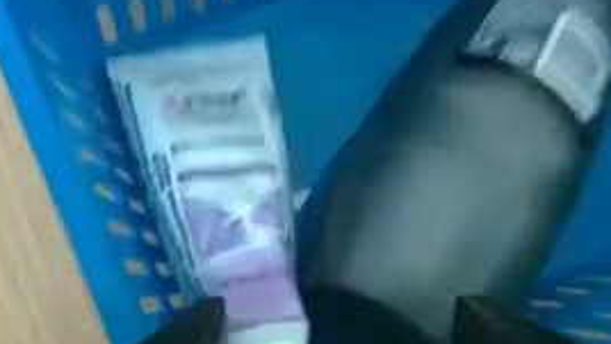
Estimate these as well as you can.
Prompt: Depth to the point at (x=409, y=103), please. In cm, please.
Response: 14.5 cm

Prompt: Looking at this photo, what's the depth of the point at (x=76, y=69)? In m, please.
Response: 0.139 m

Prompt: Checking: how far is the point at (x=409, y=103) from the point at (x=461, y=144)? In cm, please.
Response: 1.4 cm

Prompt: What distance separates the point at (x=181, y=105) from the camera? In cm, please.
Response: 14.2 cm

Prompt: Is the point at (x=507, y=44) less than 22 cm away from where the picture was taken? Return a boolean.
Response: true

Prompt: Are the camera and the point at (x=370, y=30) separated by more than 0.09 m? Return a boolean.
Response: true

